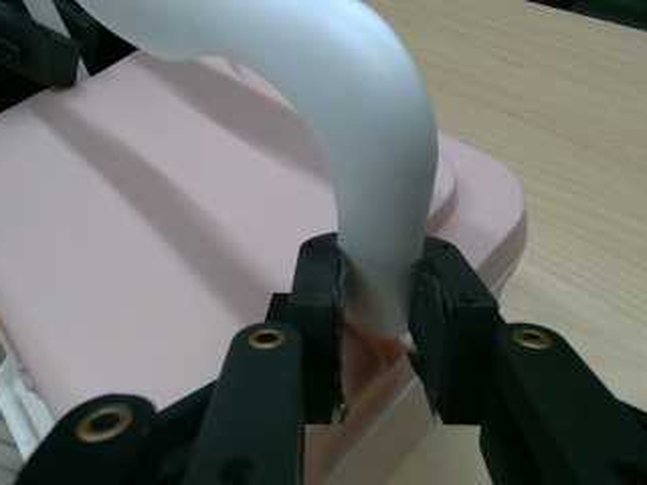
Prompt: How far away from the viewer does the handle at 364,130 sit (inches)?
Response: 2.9

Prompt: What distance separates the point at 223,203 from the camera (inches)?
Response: 6.1

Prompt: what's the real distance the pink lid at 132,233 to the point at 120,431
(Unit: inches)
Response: 4.2

